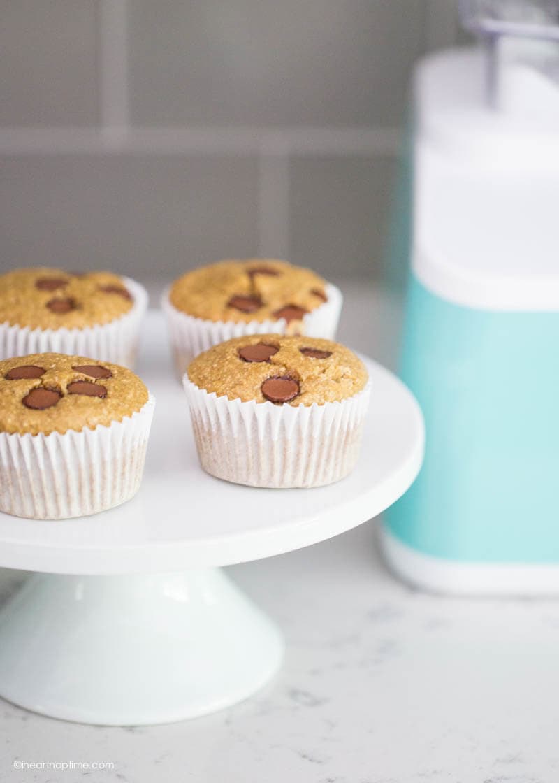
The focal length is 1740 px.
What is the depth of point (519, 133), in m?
0.801
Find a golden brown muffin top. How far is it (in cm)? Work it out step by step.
Position in the image: (279, 370)
Endpoints: (189, 367), (367, 373)
Apparent span = √((367 − 189)² + (373 − 367)²) = 178 px
Actual span ≈ 6.9 cm
Distance = focal length × actual span / apparent span = 1740 × 6.9 / 178 = 67.4 cm
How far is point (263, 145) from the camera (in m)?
0.990
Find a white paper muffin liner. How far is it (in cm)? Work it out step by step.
Position in the image: (277, 439)
Endpoints: (194, 435), (360, 442)
Apparent span = √((360 − 194)² + (442 − 435)²) = 166 px
Actual span ≈ 6.3 cm
Distance = focal length × actual span / apparent span = 1740 × 6.3 / 166 = 66.0 cm
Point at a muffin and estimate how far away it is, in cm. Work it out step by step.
Position in the image: (278, 410)
Endpoints: (190, 406), (365, 412)
Apparent span = √((365 − 190)² + (412 − 406)²) = 175 px
Actual span ≈ 6.7 cm
Distance = focal length × actual span / apparent span = 1740 × 6.7 / 175 = 66.6 cm
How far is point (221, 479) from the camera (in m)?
0.667
